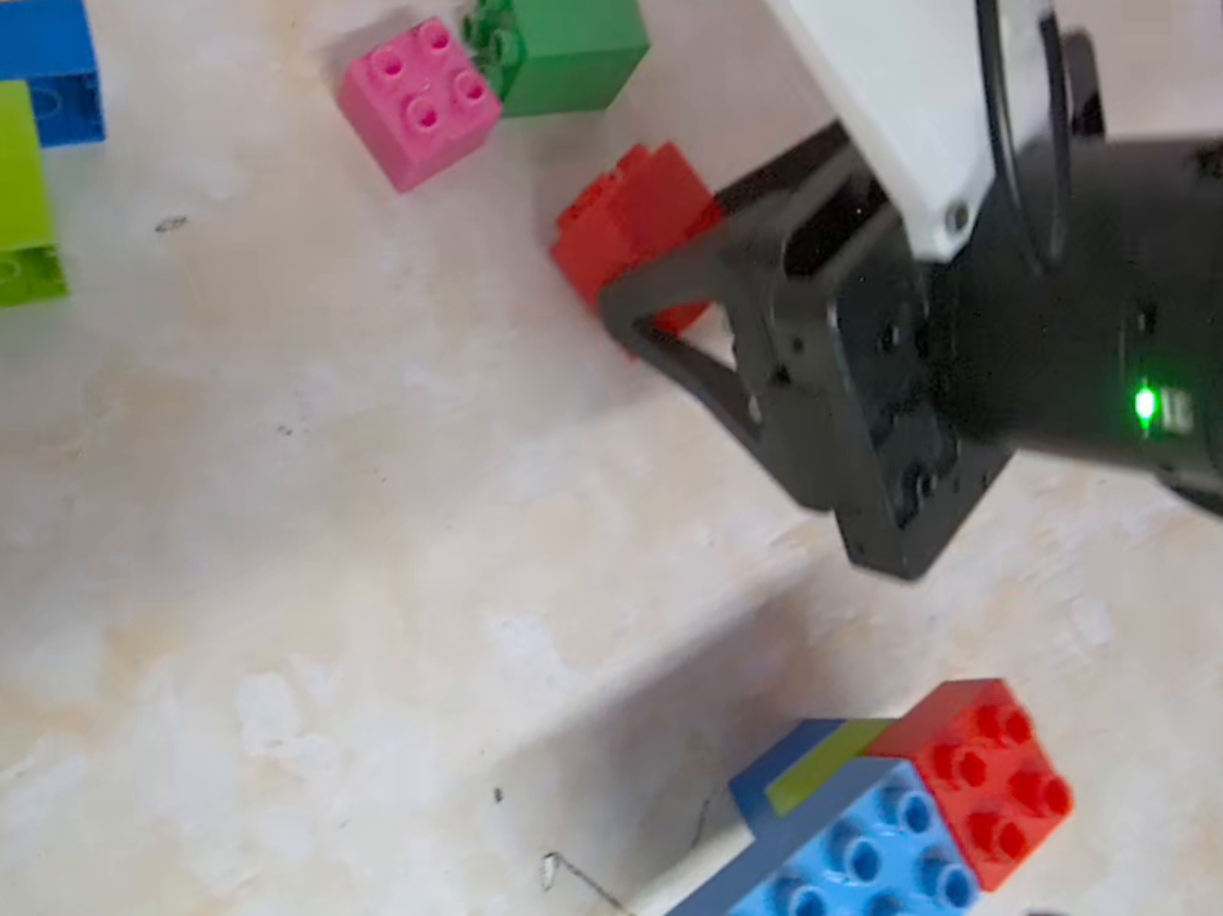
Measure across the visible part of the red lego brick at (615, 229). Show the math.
Actual span ≈ 4.2 cm
Edges: (562, 269), (695, 171)
Span in pixels = √((695 − 562)² + (269 − 171)²) = 165 px
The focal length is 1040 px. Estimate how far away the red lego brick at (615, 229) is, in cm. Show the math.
Distance from the camera = focal length × actual span ÷ span in pixels = 1040 × 4.2 ÷ 165 = 26.5 cm
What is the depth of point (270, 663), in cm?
24.7
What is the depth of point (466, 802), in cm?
25.3
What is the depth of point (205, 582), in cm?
24.8
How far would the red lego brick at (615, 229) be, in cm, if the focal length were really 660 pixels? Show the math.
Distance from the camera = focal length × actual span ÷ span in pixels = 660 × 4.2 ÷ 165 = 16.8 cm
